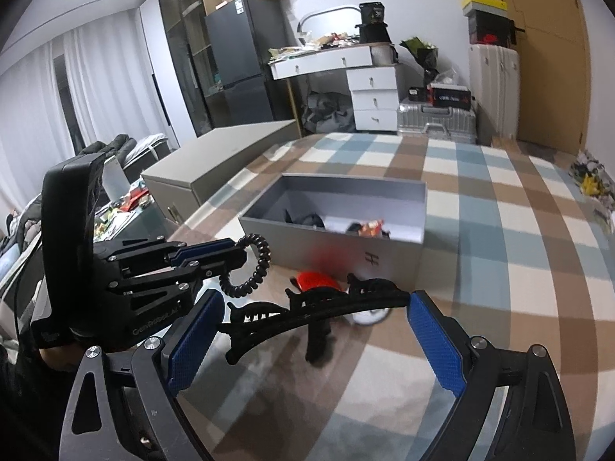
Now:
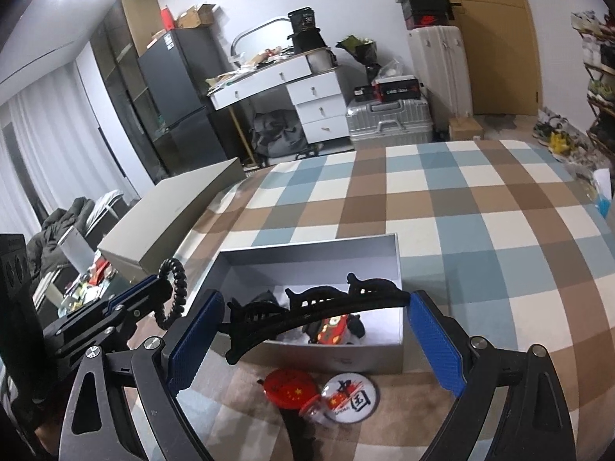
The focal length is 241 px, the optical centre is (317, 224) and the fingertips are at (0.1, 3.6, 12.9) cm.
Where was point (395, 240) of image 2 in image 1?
[427, 186]
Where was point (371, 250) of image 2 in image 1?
[406, 193]
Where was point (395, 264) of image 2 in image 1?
[422, 210]
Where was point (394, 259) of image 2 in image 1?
[422, 206]
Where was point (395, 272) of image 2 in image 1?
[421, 219]
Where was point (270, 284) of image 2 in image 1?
[315, 212]
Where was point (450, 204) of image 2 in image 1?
[473, 189]
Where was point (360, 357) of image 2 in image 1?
[388, 252]
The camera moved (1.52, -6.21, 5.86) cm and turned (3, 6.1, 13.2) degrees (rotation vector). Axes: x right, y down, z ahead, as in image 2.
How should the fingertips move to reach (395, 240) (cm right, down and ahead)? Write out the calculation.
Match in image 1: (427, 186)
Lens distortion: too large to triangulate
Depth by eye ≈ 18.4 cm
Right of the camera ≈ 6.2 cm
Down from the camera ≈ 1.3 cm
Offset = (right, down, depth) − fingertips = (6.2, 1.3, 18.4) − (0.1, 3.6, 12.9) = (6.1, -2.3, 5.5) cm
Between the fingers? no
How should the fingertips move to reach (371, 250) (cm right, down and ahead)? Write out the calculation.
Match in image 1: (406, 193)
Lens distortion: too large to triangulate
Depth by eye ≈ 20.5 cm
Right of the camera = (x − centre x) × depth ÷ focal length = (371 − 317) × 20.5 ÷ 241 = 4.6 cm
Down from the camera = (y − centre y) × depth ÷ focal length = (250 − 224) × 20.5 ÷ 241 = 2.2 cm
Offset = (right, down, depth) − fingertips = (4.6, 2.2, 20.5) − (0.1, 3.6, 12.9) = (4.5, -1.4, 7.6) cm
Between the fingers? no
